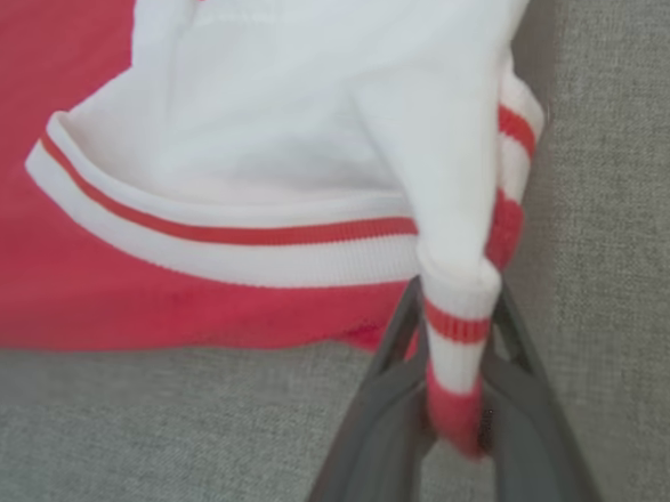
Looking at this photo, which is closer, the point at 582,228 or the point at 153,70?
the point at 582,228

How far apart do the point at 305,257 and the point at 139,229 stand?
4.2 cm

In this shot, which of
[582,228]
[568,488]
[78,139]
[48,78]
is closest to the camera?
[568,488]

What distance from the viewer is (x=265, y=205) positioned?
135mm

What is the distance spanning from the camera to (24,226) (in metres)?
0.183

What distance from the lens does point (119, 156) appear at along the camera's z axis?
0.153m

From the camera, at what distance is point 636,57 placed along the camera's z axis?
136mm

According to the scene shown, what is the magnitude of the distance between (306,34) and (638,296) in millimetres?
106

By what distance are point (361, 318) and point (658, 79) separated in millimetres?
98

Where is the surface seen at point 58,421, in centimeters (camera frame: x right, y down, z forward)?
(-7.3, 4.6, 17.2)

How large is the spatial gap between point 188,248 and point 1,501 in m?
0.092

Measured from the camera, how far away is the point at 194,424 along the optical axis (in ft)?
0.500

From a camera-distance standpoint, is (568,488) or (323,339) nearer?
(568,488)

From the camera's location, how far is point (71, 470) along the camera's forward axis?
16.5cm

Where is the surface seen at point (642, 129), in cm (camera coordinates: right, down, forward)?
(7.6, -3.1, 12.7)

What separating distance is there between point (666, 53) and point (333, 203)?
9.7 centimetres

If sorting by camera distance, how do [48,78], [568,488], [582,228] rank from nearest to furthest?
[568,488], [582,228], [48,78]

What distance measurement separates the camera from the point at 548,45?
149 millimetres

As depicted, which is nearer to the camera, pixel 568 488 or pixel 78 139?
pixel 568 488

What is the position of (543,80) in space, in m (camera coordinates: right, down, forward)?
(0.056, -0.047, 0.144)

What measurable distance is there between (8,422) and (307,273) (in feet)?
0.344

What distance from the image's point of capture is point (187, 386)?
0.157m

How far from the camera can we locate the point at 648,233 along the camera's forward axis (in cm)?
11.8
